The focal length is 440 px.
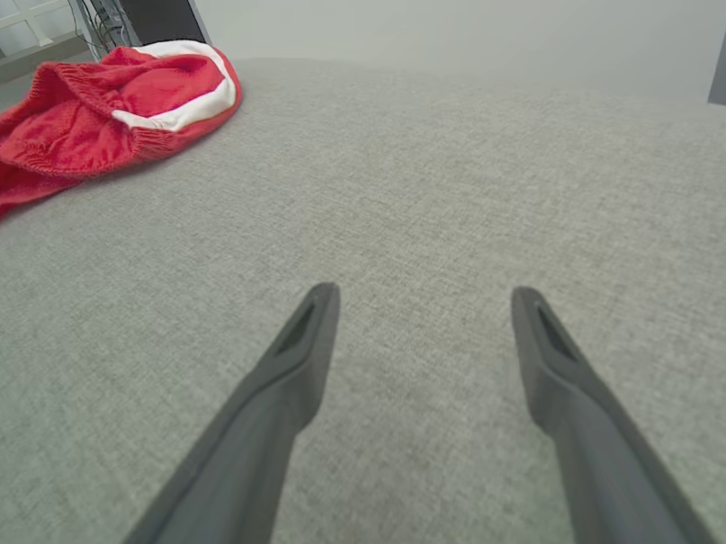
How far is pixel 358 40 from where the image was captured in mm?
736

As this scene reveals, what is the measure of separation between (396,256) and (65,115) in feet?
0.86

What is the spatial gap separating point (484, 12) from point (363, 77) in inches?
12.41

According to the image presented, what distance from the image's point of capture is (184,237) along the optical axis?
205 millimetres

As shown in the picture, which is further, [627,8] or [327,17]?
[327,17]

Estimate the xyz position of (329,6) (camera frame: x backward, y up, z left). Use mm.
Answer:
(-737, 438, 54)

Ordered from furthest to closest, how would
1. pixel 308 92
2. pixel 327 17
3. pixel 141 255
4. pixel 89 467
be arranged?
pixel 327 17 → pixel 308 92 → pixel 141 255 → pixel 89 467

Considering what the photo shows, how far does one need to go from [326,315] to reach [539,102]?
0.698 ft

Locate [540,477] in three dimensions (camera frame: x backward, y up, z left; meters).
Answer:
(-0.093, -0.046, -0.039)

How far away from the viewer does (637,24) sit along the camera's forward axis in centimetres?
43.8

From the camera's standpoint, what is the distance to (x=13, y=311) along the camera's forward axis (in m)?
0.20

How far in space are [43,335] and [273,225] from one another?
9.3 centimetres

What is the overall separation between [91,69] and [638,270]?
13.65 inches

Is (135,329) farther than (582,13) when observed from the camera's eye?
No

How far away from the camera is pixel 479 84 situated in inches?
11.27

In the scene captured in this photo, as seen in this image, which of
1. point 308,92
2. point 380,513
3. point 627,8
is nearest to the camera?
point 380,513

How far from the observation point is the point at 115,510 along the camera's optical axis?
0.388 ft

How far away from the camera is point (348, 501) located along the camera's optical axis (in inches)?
4.02

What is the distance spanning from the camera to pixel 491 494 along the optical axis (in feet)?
0.31

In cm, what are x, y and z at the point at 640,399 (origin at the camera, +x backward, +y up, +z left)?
(-9.9, -3.2, -6.8)

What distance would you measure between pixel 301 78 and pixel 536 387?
1.180ft

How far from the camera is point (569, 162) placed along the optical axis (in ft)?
0.61

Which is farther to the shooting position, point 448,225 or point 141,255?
point 141,255
